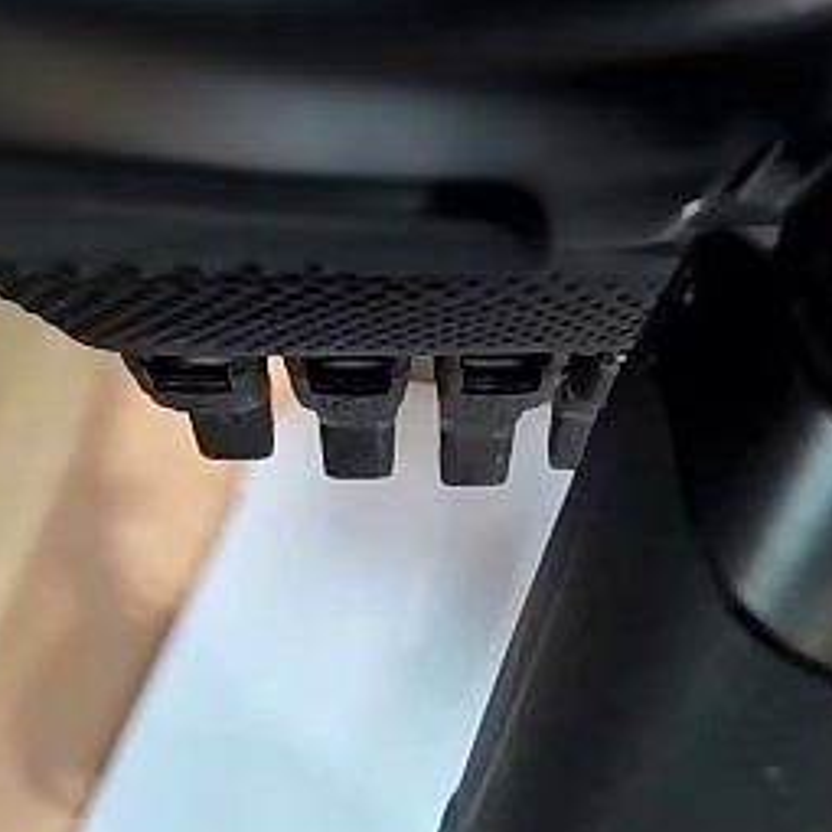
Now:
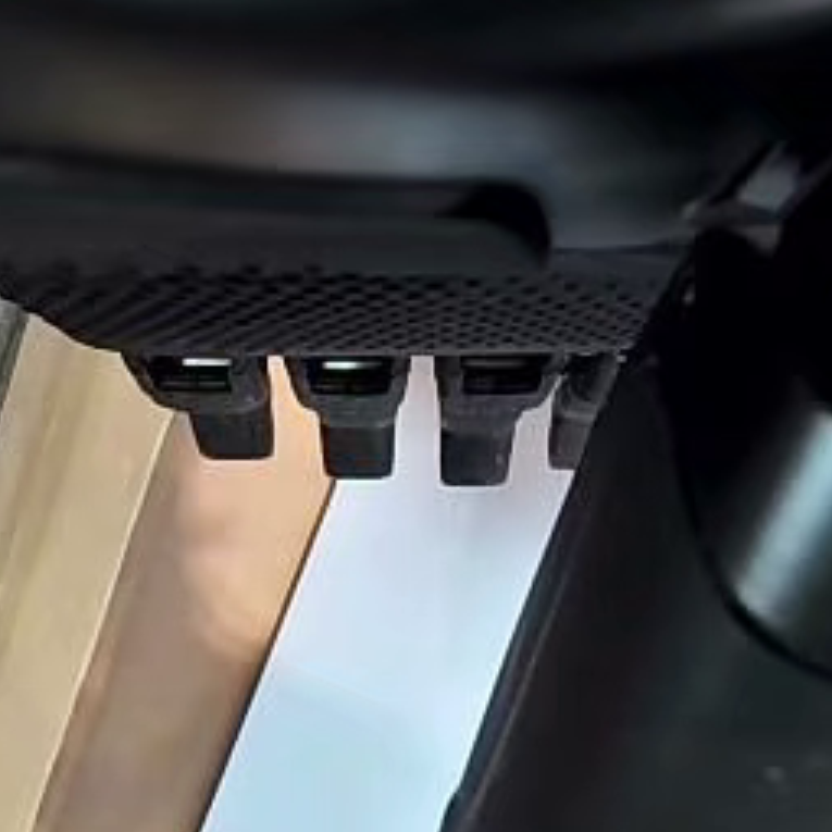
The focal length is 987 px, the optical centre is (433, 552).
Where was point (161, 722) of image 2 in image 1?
[54, 705]
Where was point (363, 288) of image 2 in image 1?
on the gripper
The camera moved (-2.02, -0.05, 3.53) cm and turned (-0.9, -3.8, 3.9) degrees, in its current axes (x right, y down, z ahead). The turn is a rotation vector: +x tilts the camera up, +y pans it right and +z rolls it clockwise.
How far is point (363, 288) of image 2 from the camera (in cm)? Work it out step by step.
In image 1: it moves with the camera, so can't triangulate
Depth by eye ~ 7.9 cm
